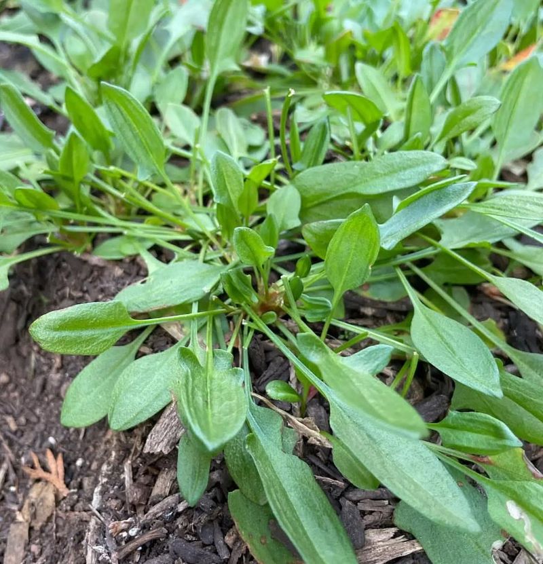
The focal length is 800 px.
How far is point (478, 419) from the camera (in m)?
0.200
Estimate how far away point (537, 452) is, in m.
0.226
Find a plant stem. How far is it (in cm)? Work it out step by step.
Location: (271, 134)
Opposite edges: (268, 86), (273, 188)
Size in pixels = √((273 - 268)² + (188 - 86)²) = 102 px
Real size ≈ 3.1 cm
Distance from the camera = focal length × real size / size in pixels = 800 × 3.1 / 102 = 24.3 cm
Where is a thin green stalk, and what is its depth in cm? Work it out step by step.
Location: (204, 129)
Opposite edges: (199, 203), (214, 72)
Size in pixels = √((214 - 199)² + (203 - 72)²) = 132 px
Real size ≈ 4.3 cm
Distance from the camera = focal length × real size / size in pixels = 800 × 4.3 / 132 = 26.1 cm
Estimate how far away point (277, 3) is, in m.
0.291
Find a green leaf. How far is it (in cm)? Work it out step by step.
Location: (367, 176)
Opposite edges: (296, 189), (446, 161)
Size in pixels = √((446 - 296)² + (189 - 161)²) = 153 px
Real size ≈ 4.3 cm
Distance from the camera = focal length × real size / size in pixels = 800 × 4.3 / 153 = 22.5 cm
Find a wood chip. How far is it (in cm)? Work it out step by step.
Location: (165, 432)
Opposite edges: (153, 453), (176, 408)
Size in pixels = √((176 - 153)² + (453 - 408)²) = 51 px
Real size ≈ 1.4 cm
Distance from the camera = focal length × real size / size in pixels = 800 × 1.4 / 51 = 22.0 cm
